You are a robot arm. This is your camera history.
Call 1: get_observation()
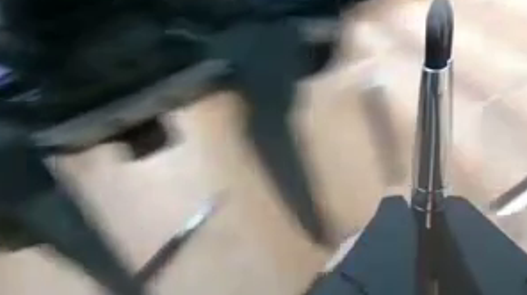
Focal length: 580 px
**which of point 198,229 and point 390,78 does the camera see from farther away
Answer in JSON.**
{"value": "point 390,78"}

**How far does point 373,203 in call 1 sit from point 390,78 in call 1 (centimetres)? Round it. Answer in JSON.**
{"value_cm": 14}

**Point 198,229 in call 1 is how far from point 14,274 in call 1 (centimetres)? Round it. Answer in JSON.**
{"value_cm": 11}

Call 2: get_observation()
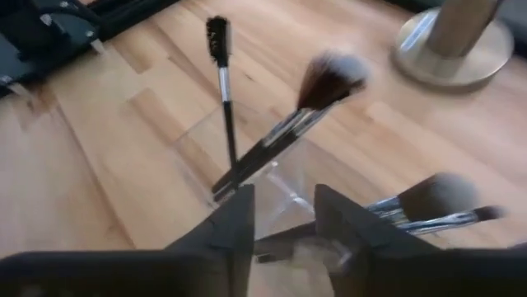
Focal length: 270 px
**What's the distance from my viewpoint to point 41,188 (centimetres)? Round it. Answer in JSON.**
{"value_cm": 25}

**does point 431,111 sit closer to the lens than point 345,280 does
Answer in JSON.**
{"value": false}

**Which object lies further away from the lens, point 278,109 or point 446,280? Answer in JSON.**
{"value": "point 278,109"}

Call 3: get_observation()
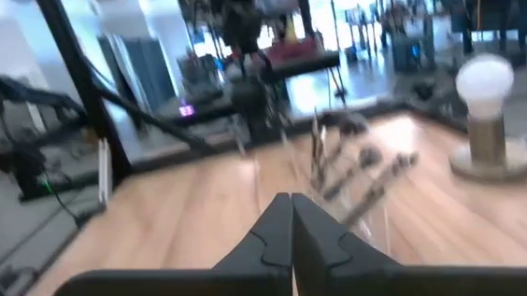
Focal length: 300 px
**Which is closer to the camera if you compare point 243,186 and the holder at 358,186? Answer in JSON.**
{"value": "holder at 358,186"}

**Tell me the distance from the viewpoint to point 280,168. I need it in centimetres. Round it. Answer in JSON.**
{"value_cm": 60}

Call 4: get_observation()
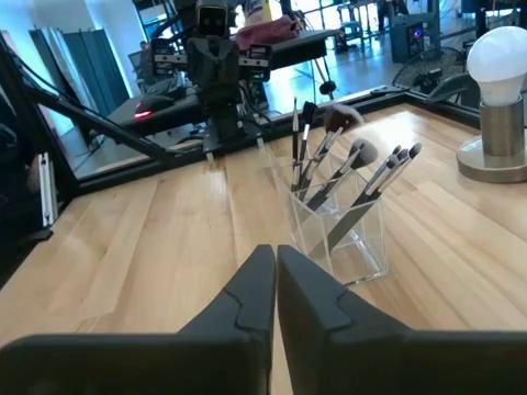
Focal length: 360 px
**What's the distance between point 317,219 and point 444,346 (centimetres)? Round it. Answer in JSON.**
{"value_cm": 28}

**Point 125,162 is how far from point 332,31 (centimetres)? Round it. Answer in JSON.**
{"value_cm": 68}

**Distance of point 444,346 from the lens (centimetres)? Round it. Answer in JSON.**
{"value_cm": 4}

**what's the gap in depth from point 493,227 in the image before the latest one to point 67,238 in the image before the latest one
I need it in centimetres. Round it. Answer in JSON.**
{"value_cm": 20}

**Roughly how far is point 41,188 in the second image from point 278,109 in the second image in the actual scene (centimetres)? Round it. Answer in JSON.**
{"value_cm": 24}

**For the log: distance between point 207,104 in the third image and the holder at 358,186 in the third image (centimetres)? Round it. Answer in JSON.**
{"value_cm": 84}

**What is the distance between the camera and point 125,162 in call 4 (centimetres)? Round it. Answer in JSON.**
{"value_cm": 80}

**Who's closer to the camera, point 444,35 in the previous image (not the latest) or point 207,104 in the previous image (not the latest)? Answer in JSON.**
{"value": "point 207,104 in the previous image (not the latest)"}

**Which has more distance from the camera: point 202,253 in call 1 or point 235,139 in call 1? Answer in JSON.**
{"value": "point 235,139 in call 1"}

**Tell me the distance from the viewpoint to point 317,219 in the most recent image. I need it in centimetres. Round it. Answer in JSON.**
{"value_cm": 31}

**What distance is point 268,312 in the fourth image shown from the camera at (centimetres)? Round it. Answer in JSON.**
{"value_cm": 7}

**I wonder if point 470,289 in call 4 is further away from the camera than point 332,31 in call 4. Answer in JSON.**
{"value": false}

